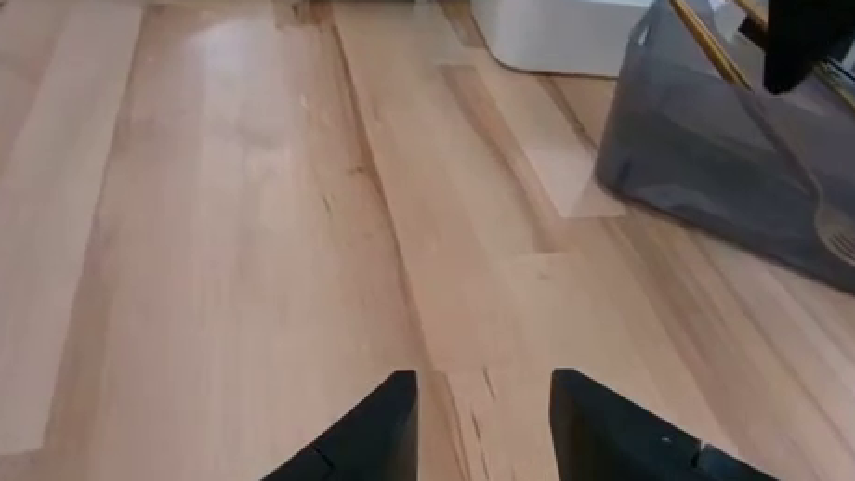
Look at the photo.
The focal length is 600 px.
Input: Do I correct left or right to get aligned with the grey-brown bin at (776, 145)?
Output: Right.
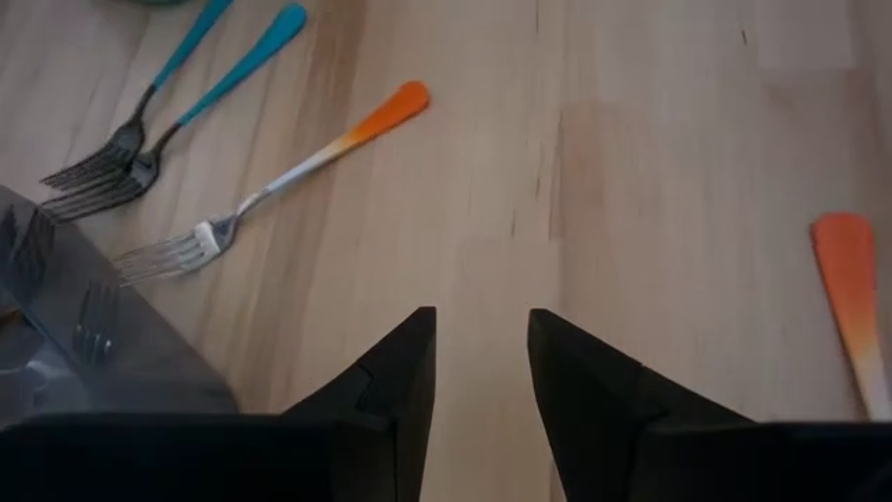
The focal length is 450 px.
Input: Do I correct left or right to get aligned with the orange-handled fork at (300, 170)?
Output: Left.
